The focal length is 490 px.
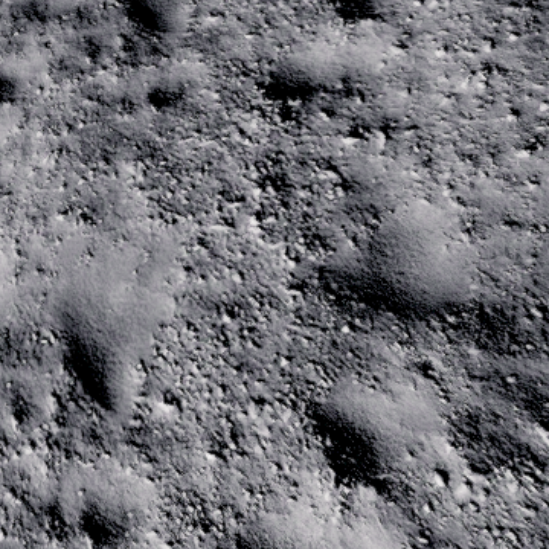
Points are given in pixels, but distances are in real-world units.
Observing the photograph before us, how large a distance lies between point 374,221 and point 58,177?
3.36m

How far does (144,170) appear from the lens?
195 inches

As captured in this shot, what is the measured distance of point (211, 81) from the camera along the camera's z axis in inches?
206

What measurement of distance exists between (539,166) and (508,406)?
5.90 feet

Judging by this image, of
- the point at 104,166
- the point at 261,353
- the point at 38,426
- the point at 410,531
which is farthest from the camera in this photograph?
the point at 104,166

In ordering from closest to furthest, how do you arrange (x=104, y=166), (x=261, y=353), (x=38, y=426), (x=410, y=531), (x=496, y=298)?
(x=410, y=531), (x=496, y=298), (x=261, y=353), (x=38, y=426), (x=104, y=166)

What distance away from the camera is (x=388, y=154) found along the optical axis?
4202mm

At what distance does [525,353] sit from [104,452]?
319 cm

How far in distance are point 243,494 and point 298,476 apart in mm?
424

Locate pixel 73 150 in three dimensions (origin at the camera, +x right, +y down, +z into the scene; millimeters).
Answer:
(-2126, -1260, 5392)

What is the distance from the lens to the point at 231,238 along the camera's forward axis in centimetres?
429

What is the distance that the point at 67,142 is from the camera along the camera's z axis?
547 cm

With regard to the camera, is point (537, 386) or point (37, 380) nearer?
point (537, 386)

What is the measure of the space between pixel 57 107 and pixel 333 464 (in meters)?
4.96

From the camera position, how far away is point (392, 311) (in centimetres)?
356

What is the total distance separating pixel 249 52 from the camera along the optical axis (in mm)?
5242

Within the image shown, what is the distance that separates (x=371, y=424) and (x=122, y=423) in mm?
1995

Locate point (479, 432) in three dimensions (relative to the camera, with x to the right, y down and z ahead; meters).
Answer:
(1.30, 1.01, 3.00)

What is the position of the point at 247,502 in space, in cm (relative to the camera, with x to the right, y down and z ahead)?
(-19, 161, 320)

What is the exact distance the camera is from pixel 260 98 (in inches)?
194

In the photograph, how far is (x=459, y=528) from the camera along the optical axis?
276 centimetres

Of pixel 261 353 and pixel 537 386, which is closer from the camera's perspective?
pixel 537 386
